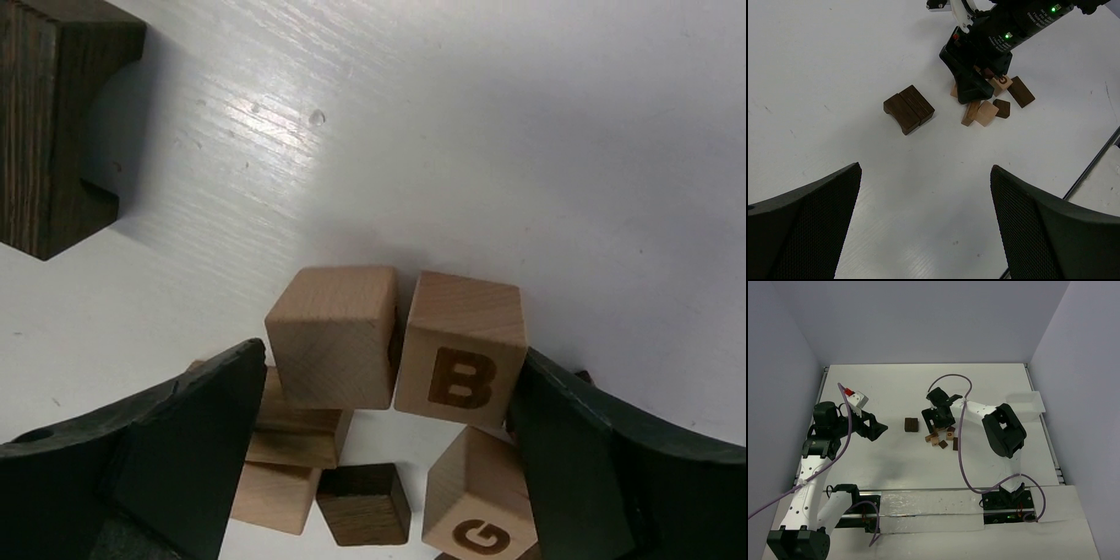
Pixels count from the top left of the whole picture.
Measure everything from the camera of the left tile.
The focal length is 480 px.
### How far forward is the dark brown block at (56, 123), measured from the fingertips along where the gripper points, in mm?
Roughly 13 millimeters.

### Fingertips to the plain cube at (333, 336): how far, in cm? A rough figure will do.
I estimate 3 centimeters.

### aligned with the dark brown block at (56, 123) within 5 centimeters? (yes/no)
No.

